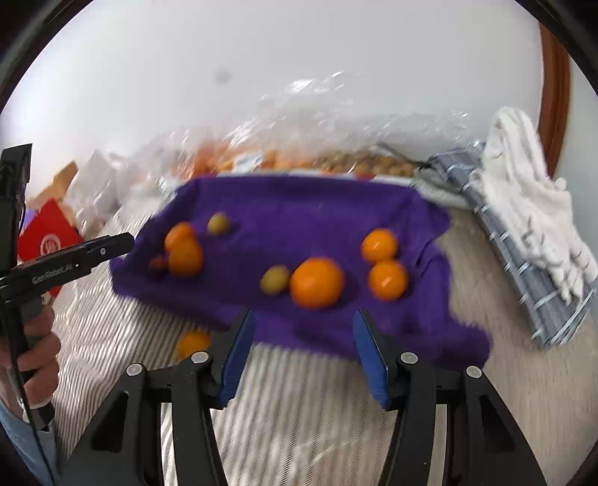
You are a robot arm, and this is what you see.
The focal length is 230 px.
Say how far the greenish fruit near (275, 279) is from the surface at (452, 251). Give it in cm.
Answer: roughly 20.4cm
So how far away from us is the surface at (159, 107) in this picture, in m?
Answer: 0.388m from the camera.
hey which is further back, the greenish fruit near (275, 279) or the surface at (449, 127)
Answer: The surface at (449, 127), I'd say.
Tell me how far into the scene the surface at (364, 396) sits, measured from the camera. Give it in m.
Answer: Estimated at 0.143m.
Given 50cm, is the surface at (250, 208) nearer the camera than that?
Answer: Yes
